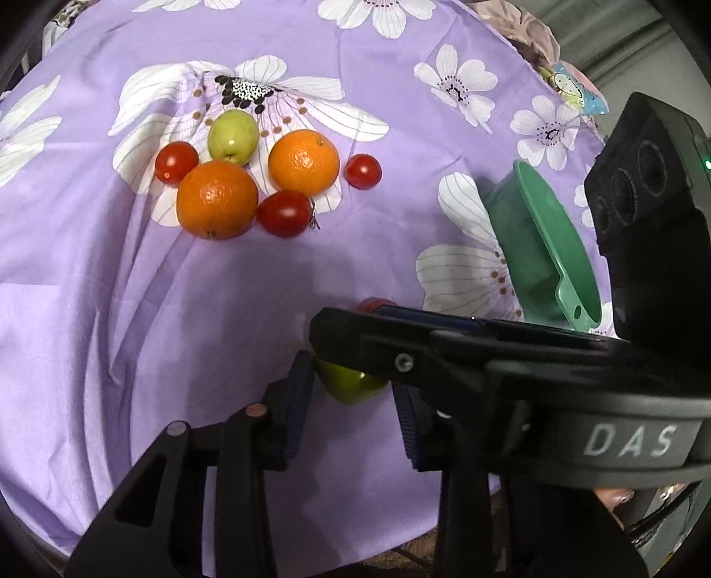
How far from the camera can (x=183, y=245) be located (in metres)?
0.119

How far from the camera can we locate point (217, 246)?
12.9cm

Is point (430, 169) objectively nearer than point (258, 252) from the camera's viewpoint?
No

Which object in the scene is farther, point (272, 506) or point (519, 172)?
point (519, 172)

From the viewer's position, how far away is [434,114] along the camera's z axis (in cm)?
31.5

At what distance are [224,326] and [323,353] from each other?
0.195 ft

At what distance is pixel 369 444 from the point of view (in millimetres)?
130

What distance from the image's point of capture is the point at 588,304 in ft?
0.863

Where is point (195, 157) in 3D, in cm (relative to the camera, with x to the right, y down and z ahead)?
(-9.3, -7.8, 12.4)

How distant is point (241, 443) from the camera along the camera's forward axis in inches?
2.41

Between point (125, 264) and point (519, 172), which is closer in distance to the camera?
point (125, 264)

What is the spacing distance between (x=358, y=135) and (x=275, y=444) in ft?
0.703

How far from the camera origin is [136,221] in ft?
0.330

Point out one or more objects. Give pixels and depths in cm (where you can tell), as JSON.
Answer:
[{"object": "purple flowered cloth", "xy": [110, 311]}, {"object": "tomato", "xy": [376, 305]}, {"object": "green bowl", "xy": [547, 230]}, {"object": "green fruit", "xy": [351, 384], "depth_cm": 11.1}]

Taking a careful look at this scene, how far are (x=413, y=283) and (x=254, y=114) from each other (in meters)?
0.171

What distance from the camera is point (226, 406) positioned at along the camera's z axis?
0.345 feet

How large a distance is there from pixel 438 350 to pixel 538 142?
78.7cm

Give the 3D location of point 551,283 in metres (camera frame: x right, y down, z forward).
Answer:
(0.153, -0.006, 0.175)
